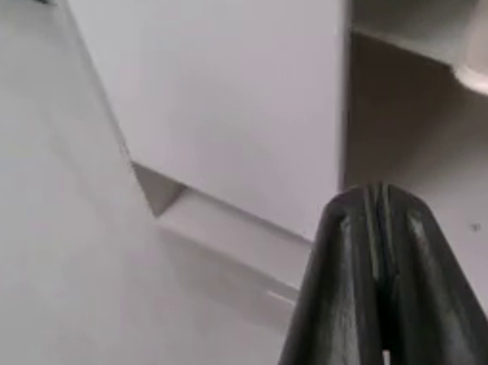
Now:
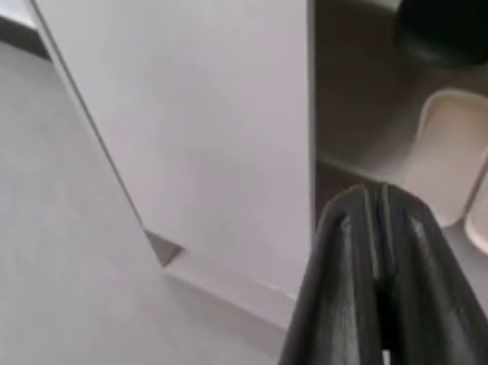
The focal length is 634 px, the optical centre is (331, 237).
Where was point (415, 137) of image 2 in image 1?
out of view
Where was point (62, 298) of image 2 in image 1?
[36, 256]
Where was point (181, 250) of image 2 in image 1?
[181, 192]
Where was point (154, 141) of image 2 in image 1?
out of view
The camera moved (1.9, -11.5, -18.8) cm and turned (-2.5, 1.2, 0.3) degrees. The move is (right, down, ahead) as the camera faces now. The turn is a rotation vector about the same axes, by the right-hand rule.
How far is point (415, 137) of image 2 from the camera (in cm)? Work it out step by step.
Match in image 1: out of view, so can't triangulate
Depth by eye ~ 72.3 cm
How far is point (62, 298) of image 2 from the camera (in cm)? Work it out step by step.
Match in image 1: (36, 256)
Lens distortion: small
Corrected for the turn = (36, 256) rotated by (2.5, -1.2, -0.3) degrees = (20, 230)
Disparity in y = 230 - 298 = -68 px
Pixels from centre = 230 - 237 = -7 px
Depth = (focal length * move down - pixels from centre * move ahead) / disparity = (634 * (-11.5) - (-7) * (-18.8)) / (-68) = (-7291 - 131.6) / (-68) = -7422.6 / (-68) = 109.2 cm
